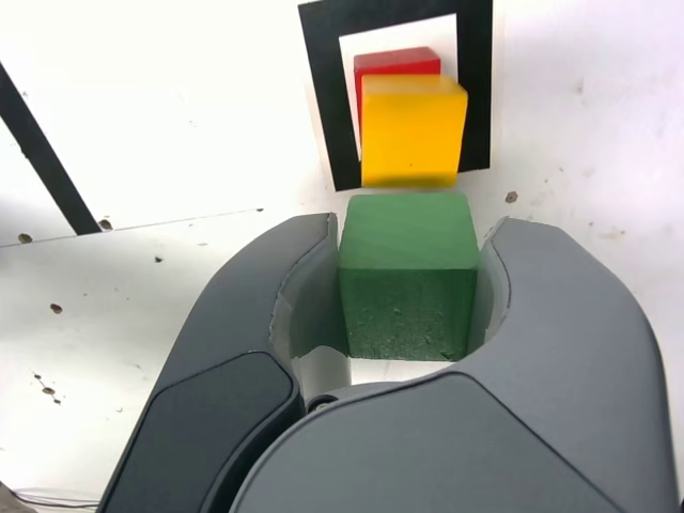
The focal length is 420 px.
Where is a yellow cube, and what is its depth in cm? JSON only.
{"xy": [414, 112], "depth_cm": 15.9}
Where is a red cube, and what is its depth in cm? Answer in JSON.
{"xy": [409, 61], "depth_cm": 19.2}
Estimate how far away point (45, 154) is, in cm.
26.2
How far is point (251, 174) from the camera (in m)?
0.265
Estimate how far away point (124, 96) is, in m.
0.240
